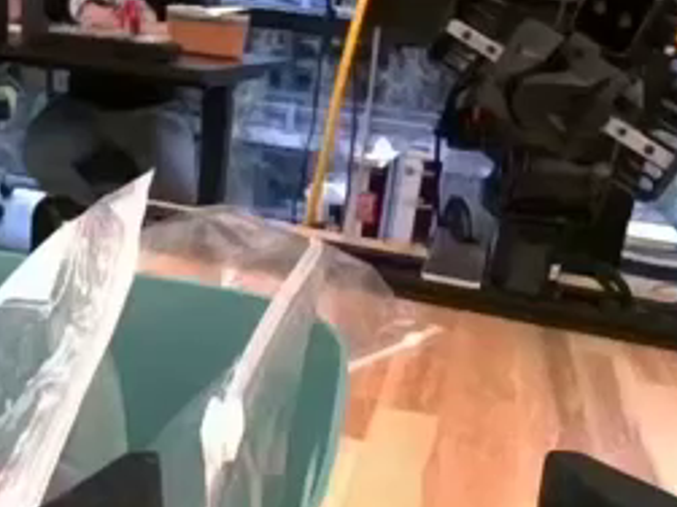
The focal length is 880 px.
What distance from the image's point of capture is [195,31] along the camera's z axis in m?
1.999

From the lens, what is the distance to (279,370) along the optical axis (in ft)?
0.718

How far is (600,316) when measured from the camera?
0.735m

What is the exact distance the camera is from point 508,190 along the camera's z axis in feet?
2.410

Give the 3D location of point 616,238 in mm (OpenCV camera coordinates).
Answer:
(238, -11, 787)

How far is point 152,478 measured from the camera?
0.096 metres

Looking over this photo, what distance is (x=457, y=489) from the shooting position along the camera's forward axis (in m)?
0.427

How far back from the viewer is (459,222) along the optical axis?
85.1 centimetres

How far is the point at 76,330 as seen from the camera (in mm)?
245

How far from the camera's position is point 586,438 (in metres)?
0.512
